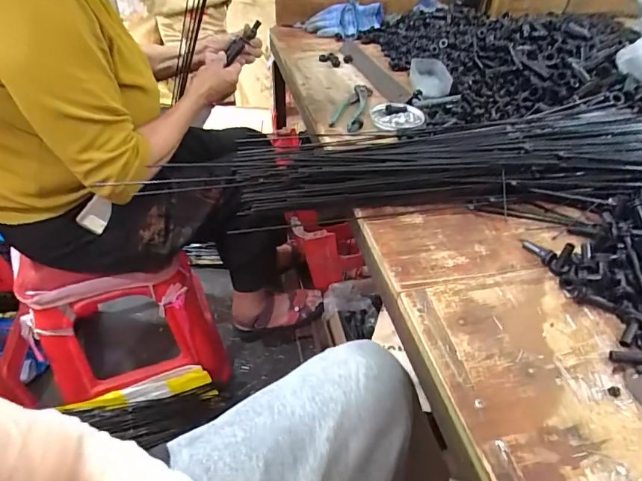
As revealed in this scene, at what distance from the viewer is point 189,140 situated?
92.6 centimetres

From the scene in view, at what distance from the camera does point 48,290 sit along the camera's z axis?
31.93 inches

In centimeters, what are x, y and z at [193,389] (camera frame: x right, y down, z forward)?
(-31.0, 36.2, 104.1)

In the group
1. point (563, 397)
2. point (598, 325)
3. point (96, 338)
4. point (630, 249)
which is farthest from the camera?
point (96, 338)

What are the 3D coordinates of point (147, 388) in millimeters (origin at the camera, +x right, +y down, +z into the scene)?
(-408, 348, 1011)

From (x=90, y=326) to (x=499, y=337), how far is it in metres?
1.19

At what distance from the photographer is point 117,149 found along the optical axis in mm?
637

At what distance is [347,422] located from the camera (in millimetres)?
410

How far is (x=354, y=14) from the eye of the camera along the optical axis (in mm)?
1087

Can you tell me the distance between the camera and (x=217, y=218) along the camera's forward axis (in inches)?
31.91

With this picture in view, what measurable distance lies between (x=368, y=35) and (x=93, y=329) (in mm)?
1105

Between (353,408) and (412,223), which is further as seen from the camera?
(412,223)

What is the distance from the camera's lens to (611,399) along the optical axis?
370 mm

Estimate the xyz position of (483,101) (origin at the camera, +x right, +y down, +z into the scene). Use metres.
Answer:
(0.286, -0.244, 0.755)

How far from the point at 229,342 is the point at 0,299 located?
67.6 centimetres

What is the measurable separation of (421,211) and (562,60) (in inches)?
21.11

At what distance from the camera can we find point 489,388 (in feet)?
1.24

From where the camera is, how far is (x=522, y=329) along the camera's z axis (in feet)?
1.39

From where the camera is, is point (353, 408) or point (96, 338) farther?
point (96, 338)

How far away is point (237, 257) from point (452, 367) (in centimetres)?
64.8

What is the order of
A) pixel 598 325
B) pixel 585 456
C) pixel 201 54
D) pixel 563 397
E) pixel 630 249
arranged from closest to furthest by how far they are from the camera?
pixel 585 456 < pixel 563 397 < pixel 598 325 < pixel 630 249 < pixel 201 54

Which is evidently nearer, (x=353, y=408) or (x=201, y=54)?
(x=353, y=408)

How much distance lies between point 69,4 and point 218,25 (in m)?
1.95
